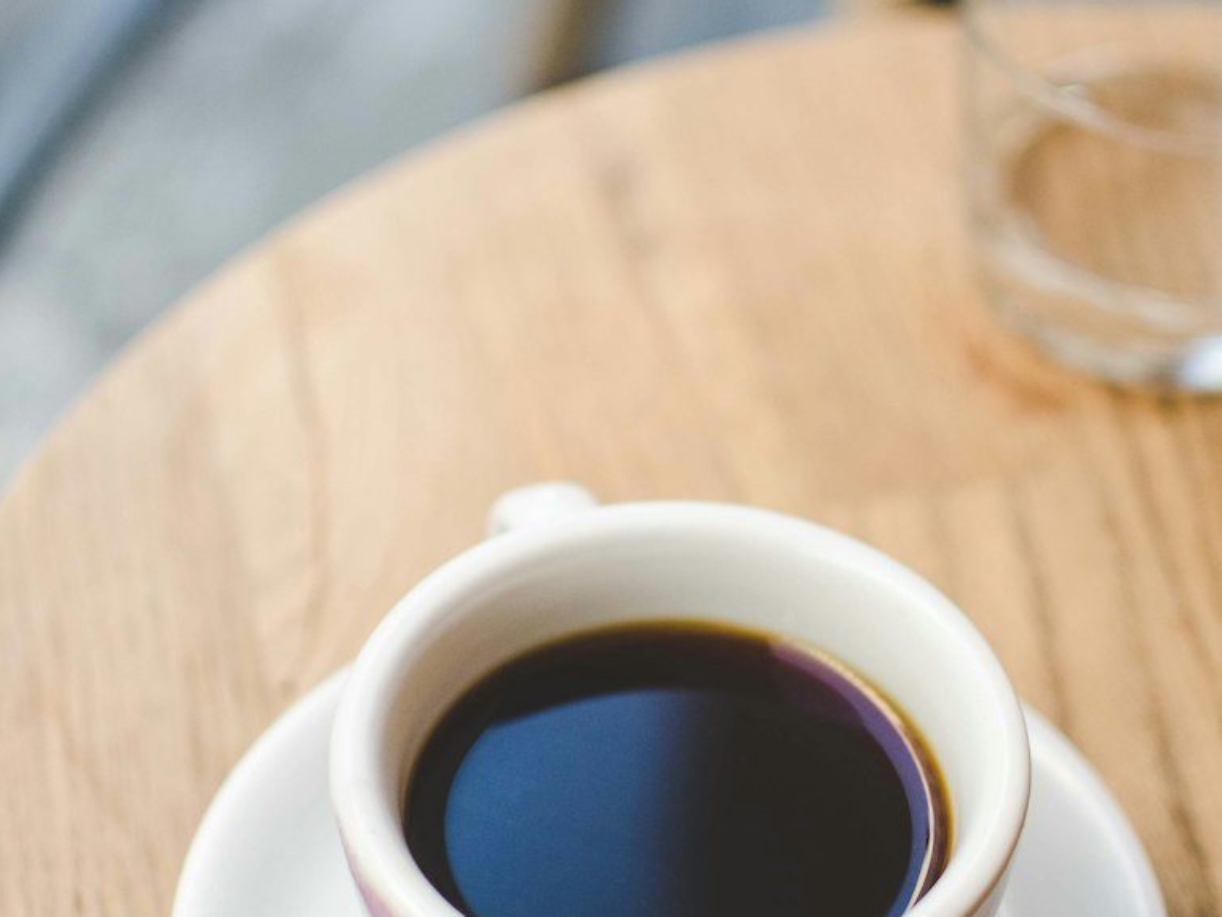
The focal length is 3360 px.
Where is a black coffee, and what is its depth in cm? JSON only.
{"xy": [678, 805], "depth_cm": 50.0}
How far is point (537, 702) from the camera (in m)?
0.51
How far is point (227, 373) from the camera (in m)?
0.64
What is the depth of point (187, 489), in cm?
61.3
